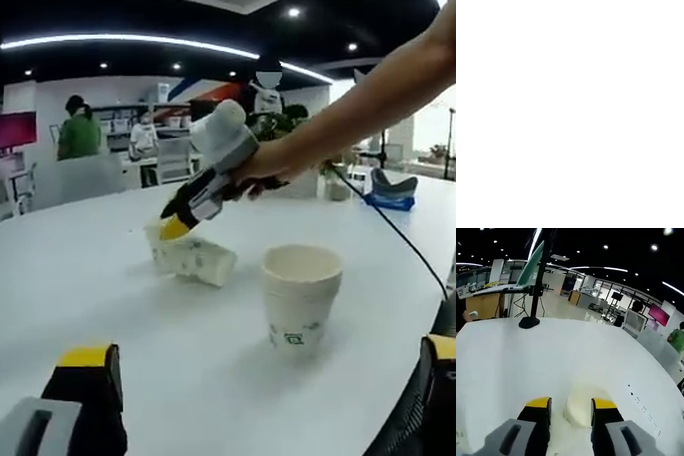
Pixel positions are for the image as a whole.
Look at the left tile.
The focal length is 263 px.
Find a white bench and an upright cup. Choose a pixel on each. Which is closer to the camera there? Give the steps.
White bench: at (176, 359), depth ≈ 23.1 cm
Upright cup: at (301, 295), depth ≈ 19.8 cm
Depths: 19.8 < 23.1
Closer to the camera: upright cup
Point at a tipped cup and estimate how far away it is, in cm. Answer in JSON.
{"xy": [197, 261], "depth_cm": 35.4}
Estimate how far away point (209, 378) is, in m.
0.212
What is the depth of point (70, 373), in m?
0.062
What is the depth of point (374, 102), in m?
0.276
